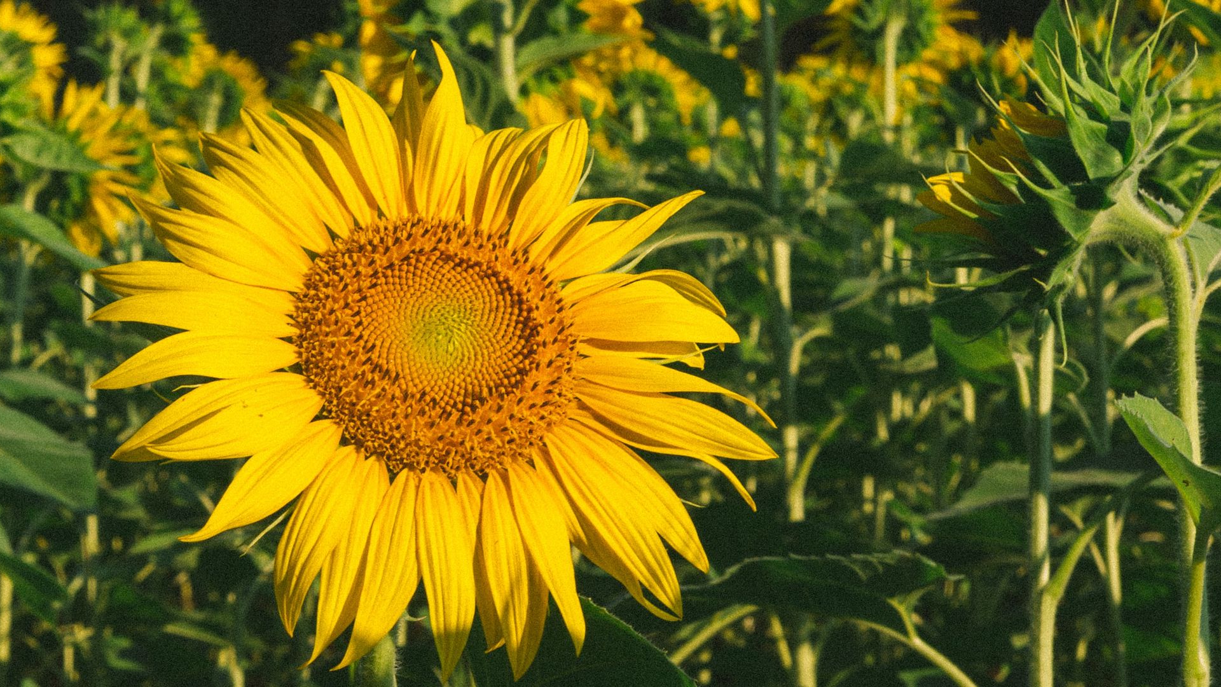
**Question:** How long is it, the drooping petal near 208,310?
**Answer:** approximately 6.9 centimeters

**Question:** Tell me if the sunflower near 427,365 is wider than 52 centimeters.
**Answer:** no

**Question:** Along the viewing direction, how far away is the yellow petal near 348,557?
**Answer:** approximately 52.3 centimeters

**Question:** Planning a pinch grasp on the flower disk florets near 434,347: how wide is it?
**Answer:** approximately 10.8 centimeters

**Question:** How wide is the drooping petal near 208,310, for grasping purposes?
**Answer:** approximately 2.0 centimeters

